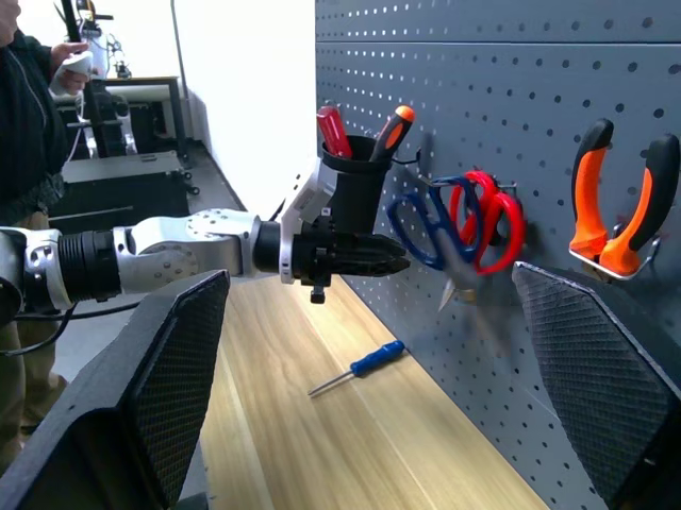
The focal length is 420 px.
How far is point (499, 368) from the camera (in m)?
0.44
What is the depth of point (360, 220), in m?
0.50
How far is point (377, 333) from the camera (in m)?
0.63
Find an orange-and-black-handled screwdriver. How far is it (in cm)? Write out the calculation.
Location: (398, 124)
Opposite edges: (376, 160), (409, 107)
Size in pixels = √((409 − 376)² + (160 − 107)²) = 62 px
Actual size ≈ 6.4 cm
Depth = focal length × actual size / size in pixels = 420 × 6.4 / 62 = 43.4 cm
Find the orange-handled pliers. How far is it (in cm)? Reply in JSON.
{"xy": [615, 254], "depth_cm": 24.5}
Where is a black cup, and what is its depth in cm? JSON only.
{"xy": [353, 204], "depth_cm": 48.0}
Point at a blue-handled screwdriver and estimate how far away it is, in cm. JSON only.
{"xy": [391, 351], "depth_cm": 57.5}
